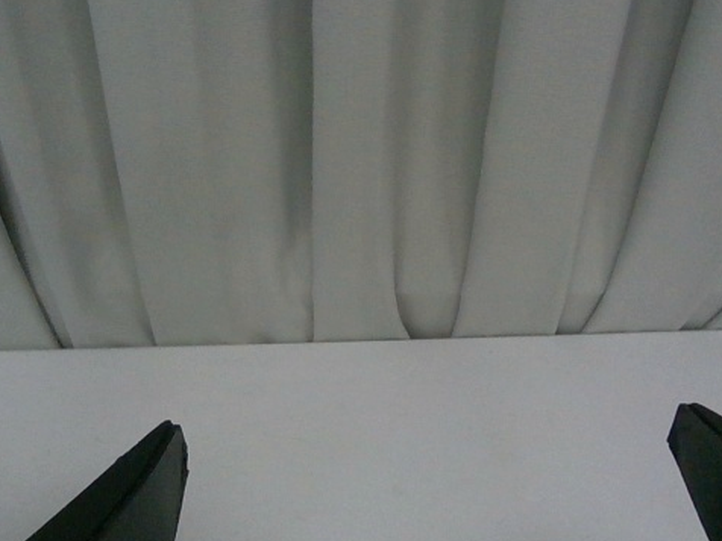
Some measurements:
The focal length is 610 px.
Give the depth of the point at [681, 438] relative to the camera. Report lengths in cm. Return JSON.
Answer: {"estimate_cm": 9.8}
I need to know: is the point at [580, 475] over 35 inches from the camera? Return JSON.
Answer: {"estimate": false}
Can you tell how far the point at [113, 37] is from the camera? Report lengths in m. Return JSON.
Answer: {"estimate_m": 0.378}
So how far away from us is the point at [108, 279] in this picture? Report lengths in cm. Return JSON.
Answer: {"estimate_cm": 49.7}
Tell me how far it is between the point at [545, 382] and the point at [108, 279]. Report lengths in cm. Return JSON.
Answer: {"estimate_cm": 37.1}
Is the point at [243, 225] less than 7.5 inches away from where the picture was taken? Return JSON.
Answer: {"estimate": false}
